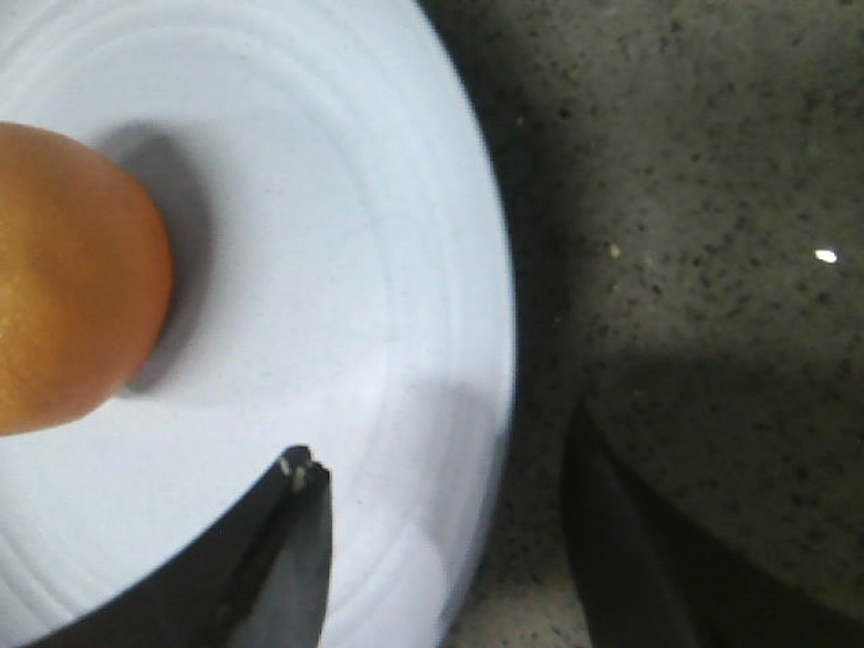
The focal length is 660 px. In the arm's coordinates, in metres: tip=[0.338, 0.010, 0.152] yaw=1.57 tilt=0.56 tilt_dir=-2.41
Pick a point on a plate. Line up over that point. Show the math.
Plate: pixel (405, 272)
Going straight down, the gripper lands at: (471, 475)
Gap right in the picture ≈ -0.022 m
Gap up in the picture ≈ 0.043 m
Picture right, in the arm's axes = (cos(yaw), sin(yaw)) = (cos(1.57), sin(1.57)) = (0.001, 1.000)
Picture up, in the arm's axes = (-sin(yaw), cos(yaw)) = (-1.000, 0.001)
Move = gap right × picture right + gap up × picture up = -0.022 × (0.001, 1.000) + 0.043 × (-1.000, 0.001) = (-0.043, -0.022) m
Target = tip + move = (0.338, 0.010) + (-0.043, -0.022) = (0.295, -0.012) m
Length of the move = √((-0.043)² + (-0.022)²) = 0.048 m
Already lined up (within 0.02 m)? 0.048 ≥ 0.02, so no
